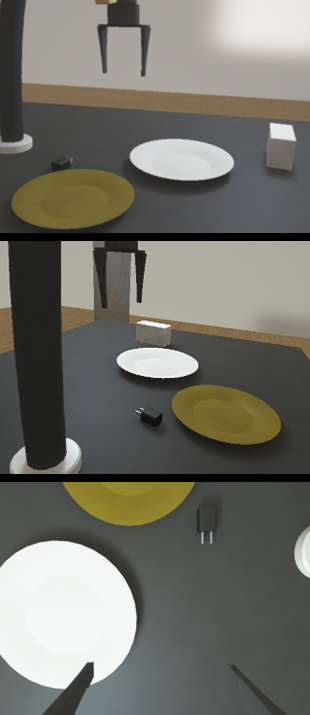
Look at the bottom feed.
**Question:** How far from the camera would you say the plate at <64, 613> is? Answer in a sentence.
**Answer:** From where the picture was taken, the plate at <64, 613> is about 34.4 centimeters away.

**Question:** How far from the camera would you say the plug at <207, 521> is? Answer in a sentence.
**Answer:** From where the picture was taken, the plug at <207, 521> is about 30.4 centimeters away.

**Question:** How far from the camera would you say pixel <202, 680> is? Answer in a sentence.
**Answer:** From where the picture was taken, pixel <202, 680> is about 36.1 centimeters away.

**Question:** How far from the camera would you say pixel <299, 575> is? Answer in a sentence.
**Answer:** From where the picture was taken, pixel <299, 575> is about 33.4 centimeters away.

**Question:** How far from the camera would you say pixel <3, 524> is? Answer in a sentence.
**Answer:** From where the picture was taken, pixel <3, 524> is about 32.9 centimeters away.

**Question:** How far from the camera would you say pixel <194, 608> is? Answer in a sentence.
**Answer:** From where the picture was taken, pixel <194, 608> is about 34.4 centimeters away.

